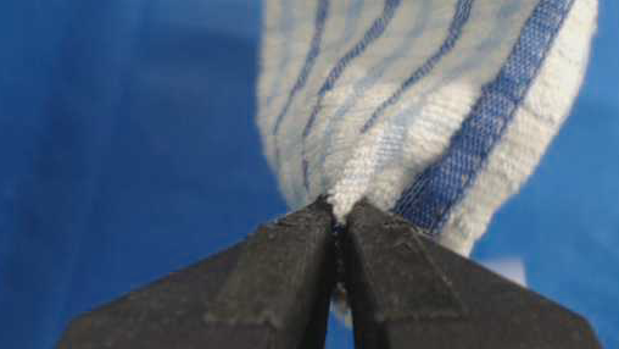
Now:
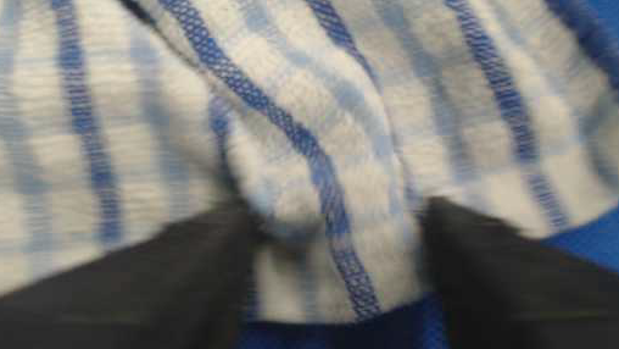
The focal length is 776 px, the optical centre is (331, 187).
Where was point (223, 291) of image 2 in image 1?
on the gripper
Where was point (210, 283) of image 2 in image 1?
on the gripper
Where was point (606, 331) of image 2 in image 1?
on the gripper
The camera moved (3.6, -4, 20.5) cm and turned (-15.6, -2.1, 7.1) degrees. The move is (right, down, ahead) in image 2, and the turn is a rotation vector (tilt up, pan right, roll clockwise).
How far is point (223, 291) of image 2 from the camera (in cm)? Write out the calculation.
Same point in image 1: it moves with the camera, so can't triangulate
Depth by eye ≈ 14.2 cm
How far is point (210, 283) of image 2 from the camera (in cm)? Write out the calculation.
Same point in image 1: it moves with the camera, so can't triangulate
Depth by eye ≈ 12.9 cm
